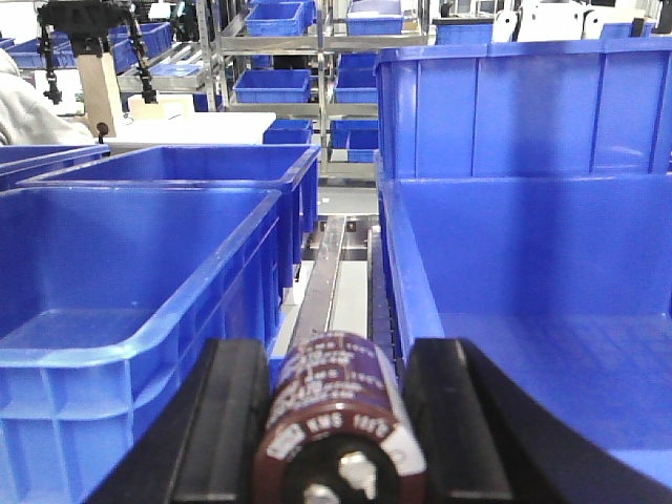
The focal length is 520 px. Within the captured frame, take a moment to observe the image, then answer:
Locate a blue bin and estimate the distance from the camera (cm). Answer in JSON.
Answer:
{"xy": [525, 273], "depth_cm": 58.6}

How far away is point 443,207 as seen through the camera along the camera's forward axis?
574 millimetres

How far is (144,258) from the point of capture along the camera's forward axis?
24.80 inches

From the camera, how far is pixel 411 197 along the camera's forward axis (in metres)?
0.574

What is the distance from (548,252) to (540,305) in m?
0.064

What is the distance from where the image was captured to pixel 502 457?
0.267 feet

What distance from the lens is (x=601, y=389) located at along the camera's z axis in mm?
477

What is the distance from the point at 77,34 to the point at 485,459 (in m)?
1.904

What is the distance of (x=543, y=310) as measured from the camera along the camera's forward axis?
23.49 inches

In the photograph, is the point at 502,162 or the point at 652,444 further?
the point at 502,162

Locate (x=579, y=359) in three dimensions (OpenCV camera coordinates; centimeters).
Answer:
(24.5, 12.1, 52.1)

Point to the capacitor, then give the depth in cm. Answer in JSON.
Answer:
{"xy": [341, 431], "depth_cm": 8.8}

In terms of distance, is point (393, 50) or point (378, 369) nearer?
point (378, 369)

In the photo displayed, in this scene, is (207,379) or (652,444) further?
(652,444)

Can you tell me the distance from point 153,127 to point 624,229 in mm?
1685

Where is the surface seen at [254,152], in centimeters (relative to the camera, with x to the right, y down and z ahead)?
(-15.7, -17.0, 103.0)

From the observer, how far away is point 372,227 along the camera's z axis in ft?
3.594

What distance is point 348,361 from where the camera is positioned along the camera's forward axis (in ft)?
0.353

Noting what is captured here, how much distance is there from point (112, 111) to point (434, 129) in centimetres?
150.3
